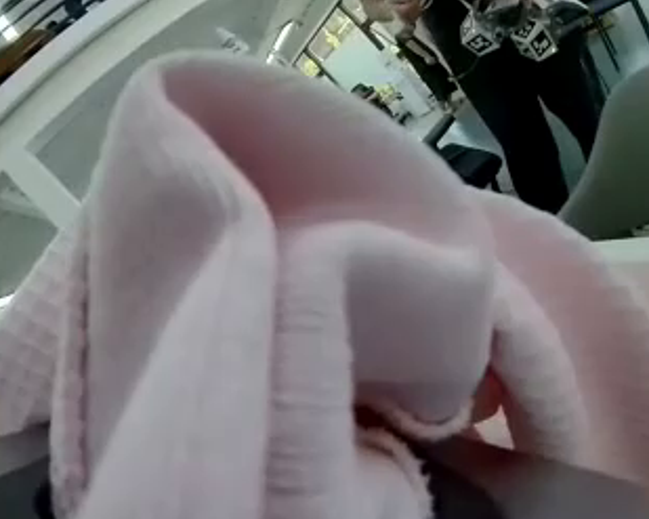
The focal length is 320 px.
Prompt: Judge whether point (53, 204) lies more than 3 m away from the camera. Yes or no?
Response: No

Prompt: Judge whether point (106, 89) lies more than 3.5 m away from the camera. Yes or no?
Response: No

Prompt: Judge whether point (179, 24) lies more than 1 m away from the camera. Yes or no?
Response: Yes

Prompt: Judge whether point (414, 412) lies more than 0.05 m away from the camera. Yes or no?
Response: Yes

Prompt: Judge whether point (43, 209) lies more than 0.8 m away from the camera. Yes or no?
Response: Yes

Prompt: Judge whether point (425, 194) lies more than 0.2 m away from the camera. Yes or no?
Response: No

